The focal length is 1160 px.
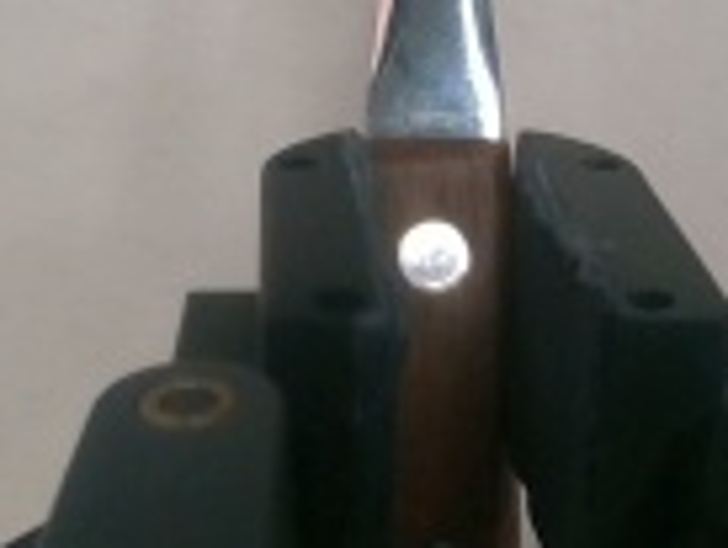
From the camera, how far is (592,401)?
0.273ft

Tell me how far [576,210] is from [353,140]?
0.021 m

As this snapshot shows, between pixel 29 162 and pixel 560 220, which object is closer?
pixel 560 220

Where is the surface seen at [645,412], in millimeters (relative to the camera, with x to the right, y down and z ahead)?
(20, 10, 83)

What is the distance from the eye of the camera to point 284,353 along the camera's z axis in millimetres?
85

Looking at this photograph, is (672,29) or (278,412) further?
(672,29)

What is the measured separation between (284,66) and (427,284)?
0.043 meters

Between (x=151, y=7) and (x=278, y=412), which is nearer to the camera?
(x=278, y=412)

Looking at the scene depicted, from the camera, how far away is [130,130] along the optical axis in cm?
13.0

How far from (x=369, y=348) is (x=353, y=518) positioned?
0.013 m

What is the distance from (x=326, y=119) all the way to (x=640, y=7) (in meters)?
0.042

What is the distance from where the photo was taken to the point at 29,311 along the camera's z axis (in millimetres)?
125

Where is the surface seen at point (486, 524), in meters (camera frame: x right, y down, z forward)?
(0.010, 0.022, 0.098)

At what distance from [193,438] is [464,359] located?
0.033 metres

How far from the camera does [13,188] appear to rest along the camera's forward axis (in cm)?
12.7

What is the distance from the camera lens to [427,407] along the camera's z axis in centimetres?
10.0

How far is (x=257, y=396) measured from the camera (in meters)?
0.080

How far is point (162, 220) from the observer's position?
0.423 feet

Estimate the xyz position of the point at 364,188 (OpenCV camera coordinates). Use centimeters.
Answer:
(0.0, -0.7, 9.8)

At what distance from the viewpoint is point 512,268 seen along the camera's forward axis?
0.102m

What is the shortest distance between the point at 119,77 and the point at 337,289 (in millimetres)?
56
